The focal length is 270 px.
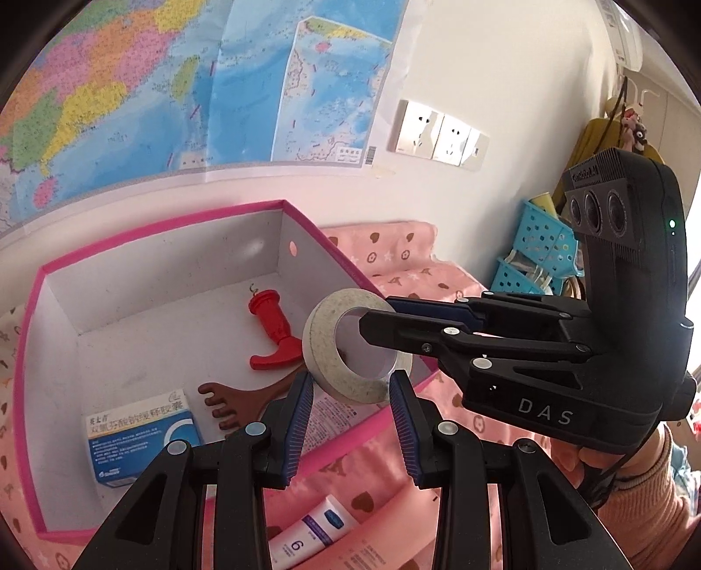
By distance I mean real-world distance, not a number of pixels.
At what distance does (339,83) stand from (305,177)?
0.131 meters

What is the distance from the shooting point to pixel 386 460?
0.701 feet

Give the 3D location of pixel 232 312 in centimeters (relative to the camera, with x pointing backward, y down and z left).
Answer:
(-28.4, 0.4, 13.5)

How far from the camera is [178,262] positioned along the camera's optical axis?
24.5cm

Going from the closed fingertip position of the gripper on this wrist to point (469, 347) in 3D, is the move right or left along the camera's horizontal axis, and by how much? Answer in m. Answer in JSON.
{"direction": "right", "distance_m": 0.046}

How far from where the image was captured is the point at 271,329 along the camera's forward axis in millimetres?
262

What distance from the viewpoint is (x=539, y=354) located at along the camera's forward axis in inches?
3.33

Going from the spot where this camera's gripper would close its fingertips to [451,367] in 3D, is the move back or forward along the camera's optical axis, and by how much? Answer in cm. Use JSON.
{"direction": "back", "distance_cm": 3.1}

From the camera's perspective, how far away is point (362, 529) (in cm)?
15.2

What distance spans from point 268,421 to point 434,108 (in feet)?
1.464

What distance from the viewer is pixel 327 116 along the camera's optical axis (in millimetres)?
259

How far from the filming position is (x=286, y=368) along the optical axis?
24.8 cm

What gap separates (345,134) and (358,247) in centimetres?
17.2

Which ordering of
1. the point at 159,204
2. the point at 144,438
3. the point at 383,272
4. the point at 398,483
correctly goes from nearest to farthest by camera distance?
the point at 144,438, the point at 398,483, the point at 159,204, the point at 383,272

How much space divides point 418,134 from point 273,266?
291 mm

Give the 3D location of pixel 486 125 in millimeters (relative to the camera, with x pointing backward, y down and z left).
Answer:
(-391, -362, -266)

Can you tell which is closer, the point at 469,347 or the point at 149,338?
the point at 469,347

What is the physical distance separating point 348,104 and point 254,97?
0.117 meters

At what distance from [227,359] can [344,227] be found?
0.802 feet

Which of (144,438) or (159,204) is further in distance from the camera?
(159,204)

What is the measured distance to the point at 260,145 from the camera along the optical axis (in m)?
0.246

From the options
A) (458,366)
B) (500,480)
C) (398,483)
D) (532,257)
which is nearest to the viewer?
(500,480)

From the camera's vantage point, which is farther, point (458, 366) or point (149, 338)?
point (149, 338)

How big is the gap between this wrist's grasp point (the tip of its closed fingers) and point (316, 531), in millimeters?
132

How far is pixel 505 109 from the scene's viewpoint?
1.249 ft

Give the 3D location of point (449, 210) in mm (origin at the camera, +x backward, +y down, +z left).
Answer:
(-511, -205, -205)

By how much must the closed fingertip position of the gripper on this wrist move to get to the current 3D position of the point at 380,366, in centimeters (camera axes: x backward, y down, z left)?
(-1.0, -0.4, -1.5)
